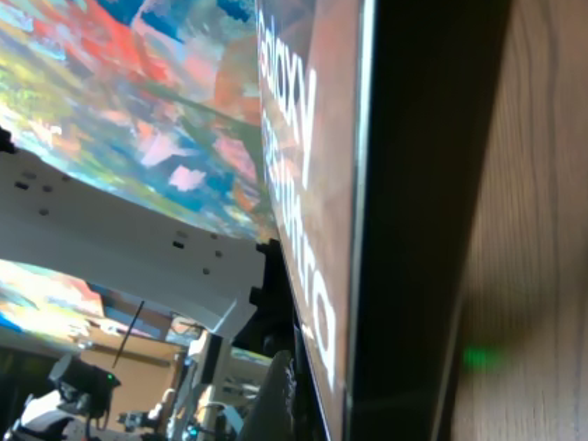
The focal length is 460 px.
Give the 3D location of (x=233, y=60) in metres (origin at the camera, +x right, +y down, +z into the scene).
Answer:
(-0.122, -0.321, 0.915)

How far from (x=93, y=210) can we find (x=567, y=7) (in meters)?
0.39

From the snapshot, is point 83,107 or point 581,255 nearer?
point 581,255

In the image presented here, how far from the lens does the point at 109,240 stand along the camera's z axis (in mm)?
309

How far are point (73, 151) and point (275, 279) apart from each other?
3.921ft

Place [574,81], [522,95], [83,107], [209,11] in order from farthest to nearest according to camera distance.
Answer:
[83,107]
[209,11]
[522,95]
[574,81]

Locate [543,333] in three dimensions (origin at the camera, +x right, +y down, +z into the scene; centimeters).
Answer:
(15.7, 7.1, 28.1)

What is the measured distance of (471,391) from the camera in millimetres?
331

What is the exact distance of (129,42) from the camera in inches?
36.35

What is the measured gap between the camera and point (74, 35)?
93.3cm

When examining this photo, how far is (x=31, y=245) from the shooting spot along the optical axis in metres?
0.30

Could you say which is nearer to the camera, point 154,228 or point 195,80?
point 154,228

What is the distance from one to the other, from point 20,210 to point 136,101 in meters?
0.86

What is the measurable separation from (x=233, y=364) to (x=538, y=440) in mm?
1297

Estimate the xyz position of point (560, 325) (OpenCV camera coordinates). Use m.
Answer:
(0.161, 0.063, 0.270)

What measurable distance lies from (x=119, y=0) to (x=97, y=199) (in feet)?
2.20

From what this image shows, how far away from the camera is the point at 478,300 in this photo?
1.158 ft

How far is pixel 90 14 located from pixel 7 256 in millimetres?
745

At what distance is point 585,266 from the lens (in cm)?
26.5

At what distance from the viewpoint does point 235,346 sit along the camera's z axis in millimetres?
345

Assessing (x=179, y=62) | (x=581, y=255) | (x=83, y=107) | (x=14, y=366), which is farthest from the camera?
(x=14, y=366)

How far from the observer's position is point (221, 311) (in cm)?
33.4
